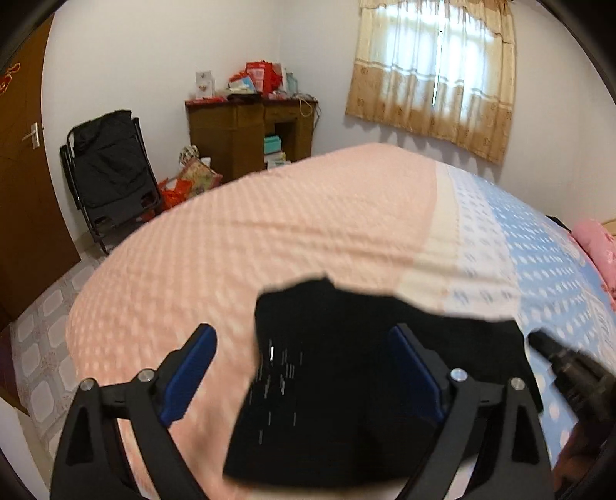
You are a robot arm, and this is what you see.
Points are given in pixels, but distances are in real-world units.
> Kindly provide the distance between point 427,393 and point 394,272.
approx. 8.7 in
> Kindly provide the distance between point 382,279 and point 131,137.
approx. 64.5 in
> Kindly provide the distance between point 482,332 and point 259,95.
approx. 69.7 in
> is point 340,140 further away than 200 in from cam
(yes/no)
no
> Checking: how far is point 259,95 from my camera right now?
approx. 52.9 in
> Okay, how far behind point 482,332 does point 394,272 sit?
approx. 3.9 in
